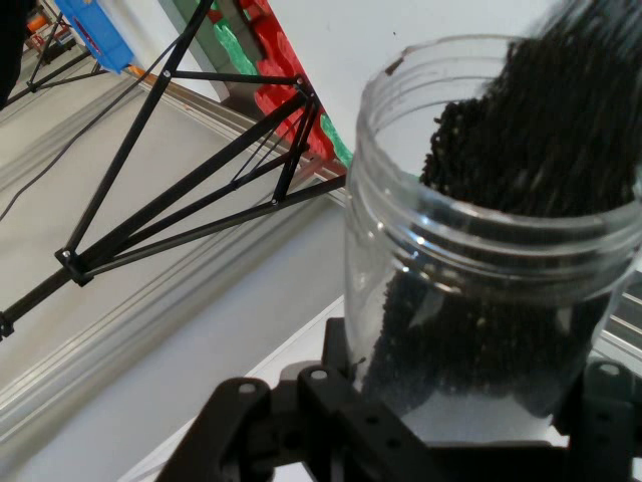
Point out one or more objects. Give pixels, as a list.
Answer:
- jar [492, 251]
- tripod [191, 170]

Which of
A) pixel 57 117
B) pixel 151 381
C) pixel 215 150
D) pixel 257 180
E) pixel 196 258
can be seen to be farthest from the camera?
pixel 57 117

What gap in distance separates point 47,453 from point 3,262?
926 mm

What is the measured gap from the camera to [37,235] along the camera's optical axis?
181.6cm

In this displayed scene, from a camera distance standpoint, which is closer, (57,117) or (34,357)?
(34,357)

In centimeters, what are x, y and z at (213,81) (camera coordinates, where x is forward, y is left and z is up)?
(129.4, 22.9, 33.9)

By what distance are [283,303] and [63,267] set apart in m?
0.348

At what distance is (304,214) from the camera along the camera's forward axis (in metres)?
1.196

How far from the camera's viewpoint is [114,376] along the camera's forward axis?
3.585 ft

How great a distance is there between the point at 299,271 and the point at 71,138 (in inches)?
66.71

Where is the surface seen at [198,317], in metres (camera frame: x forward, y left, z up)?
(1.117, 0.226, -0.141)

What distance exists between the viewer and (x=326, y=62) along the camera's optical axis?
0.712 m

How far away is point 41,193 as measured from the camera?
2.074 metres

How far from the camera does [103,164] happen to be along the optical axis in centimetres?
202.7

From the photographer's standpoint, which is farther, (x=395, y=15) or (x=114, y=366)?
(x=114, y=366)

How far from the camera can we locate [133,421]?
3.223 ft

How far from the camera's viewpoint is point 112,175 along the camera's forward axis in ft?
2.945

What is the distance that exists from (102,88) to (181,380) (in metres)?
2.087
